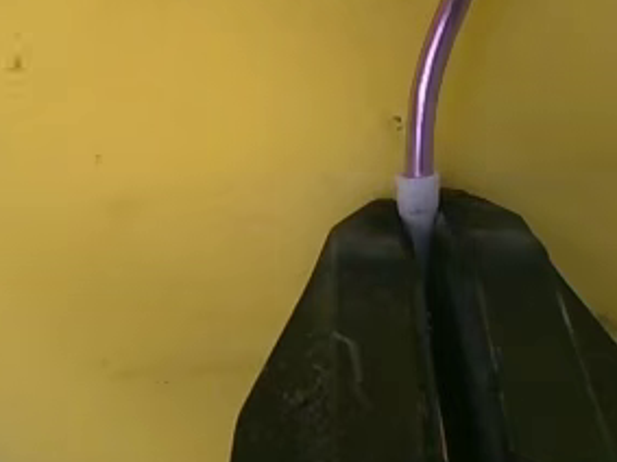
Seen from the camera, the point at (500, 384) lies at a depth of 6.7 centimetres.
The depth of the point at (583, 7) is 8.8 centimetres.
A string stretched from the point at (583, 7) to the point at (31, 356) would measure 7.6 centimetres.
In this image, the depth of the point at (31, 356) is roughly 10.5 centimetres.
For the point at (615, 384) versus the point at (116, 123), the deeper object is the point at (116, 123).
